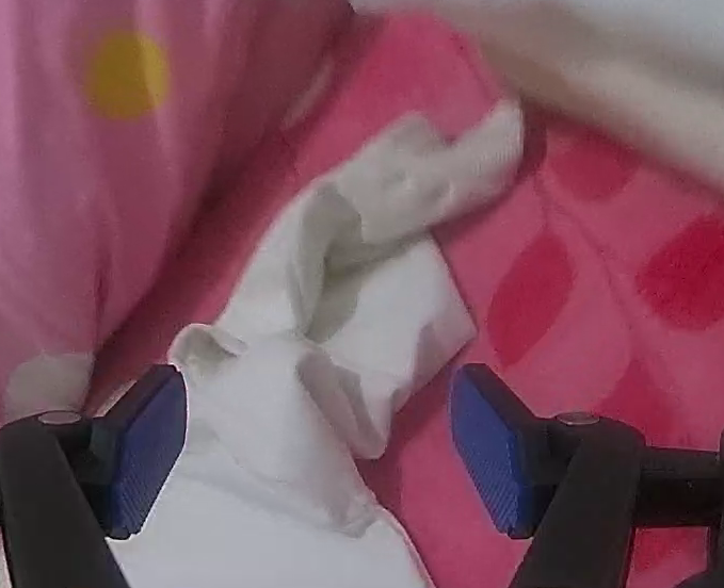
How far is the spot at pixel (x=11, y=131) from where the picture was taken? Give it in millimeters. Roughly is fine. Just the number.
410
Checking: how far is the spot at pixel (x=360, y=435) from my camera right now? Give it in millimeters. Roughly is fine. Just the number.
311
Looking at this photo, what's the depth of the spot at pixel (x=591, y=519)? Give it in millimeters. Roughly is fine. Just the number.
79
